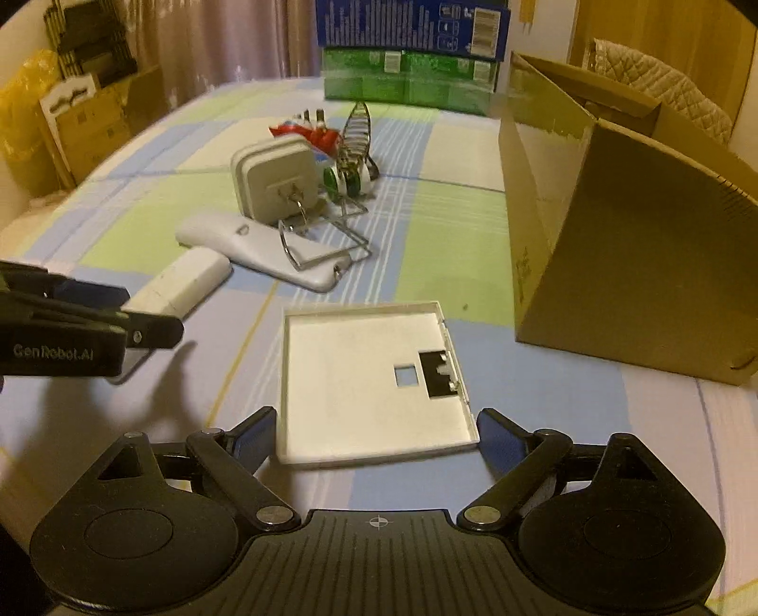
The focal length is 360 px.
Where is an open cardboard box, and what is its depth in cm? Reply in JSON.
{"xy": [616, 228], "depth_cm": 12.3}
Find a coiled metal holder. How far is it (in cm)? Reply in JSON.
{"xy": [356, 128], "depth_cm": 29.2}
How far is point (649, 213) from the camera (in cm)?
11.1
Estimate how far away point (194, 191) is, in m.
0.310
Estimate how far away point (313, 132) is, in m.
0.316
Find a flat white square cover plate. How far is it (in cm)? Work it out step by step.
Pixel: (370, 379)
Edge pixels: (280, 387), (463, 383)
Apparent span = sqrt((463 - 280)**2 + (387 - 383)**2) = 183 px
Actual span ~ 9.2 cm
Distance from the camera = focal length * actual span / apparent span = 360 * 9.2 / 183 = 18.1 cm
